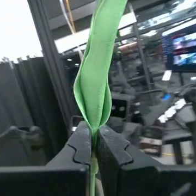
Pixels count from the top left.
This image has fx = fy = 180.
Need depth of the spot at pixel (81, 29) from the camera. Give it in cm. 340 cm
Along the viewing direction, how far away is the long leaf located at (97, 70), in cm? 9 cm
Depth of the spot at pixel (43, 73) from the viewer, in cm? 262 cm
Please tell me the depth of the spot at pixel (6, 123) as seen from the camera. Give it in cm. 207 cm
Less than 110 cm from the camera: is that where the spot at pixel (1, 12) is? no
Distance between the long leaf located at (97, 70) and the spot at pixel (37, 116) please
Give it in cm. 262 cm
